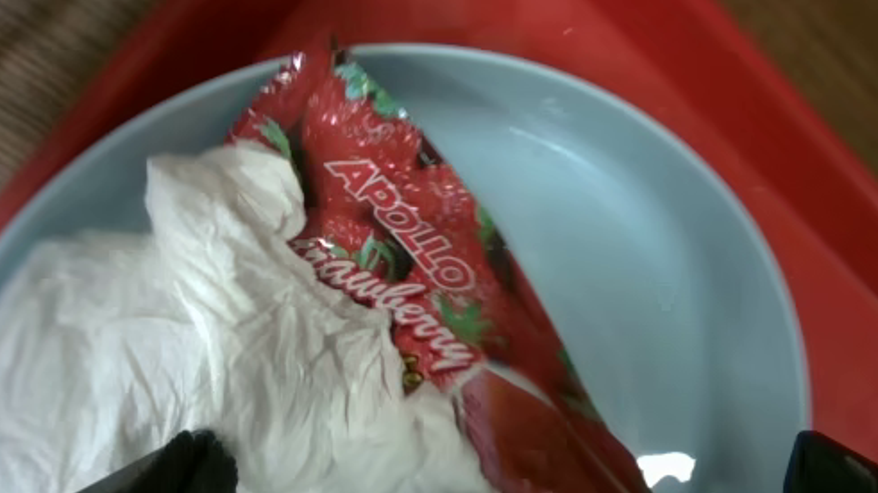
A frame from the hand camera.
1. If this photo were flipped top to bottom, which half would the part of the light blue bowl at (626,227) appear in, right or left?
right
2. If the robot kept only the left half of the image, would the part of the light blue bowl at (626,227) still be visible?
no
